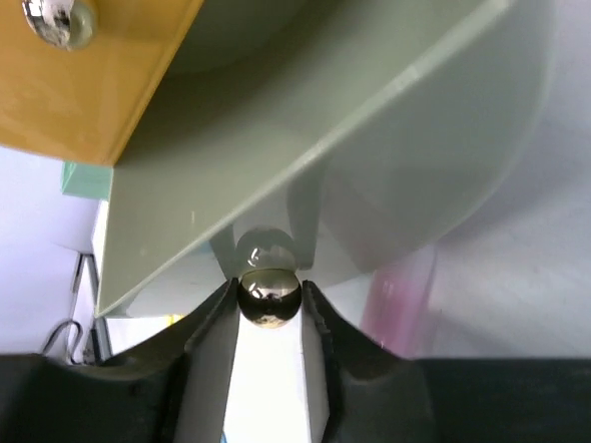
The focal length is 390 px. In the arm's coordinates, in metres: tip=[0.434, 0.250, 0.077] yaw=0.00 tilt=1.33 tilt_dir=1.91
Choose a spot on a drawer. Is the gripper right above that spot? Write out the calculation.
Drawer: pixel (49, 100)
Going straight down, the gripper lands at: (367, 302)
Gap right in the image ≈ -0.065 m
Gap up in the image ≈ 0.087 m
Image right, in the arm's axes = (cos(yaw), sin(yaw)) = (cos(0.00), sin(0.00)) = (1.000, 0.000)
Image up, in the arm's axes = (-sin(yaw), cos(yaw)) = (0.000, 1.000)
Move = gap right × image right + gap up × image up = -0.065 × (1.000, 0.000) + 0.087 × (0.000, 1.000) = (-0.065, 0.087) m
Goal = tip + move = (0.434, 0.250) + (-0.065, 0.087) = (0.369, 0.337) m
Distance to move = √((-0.065)² + 0.087²) = 0.109 m
Lined up (within 0.02 m)? 0.109 ≥ 0.02, so no
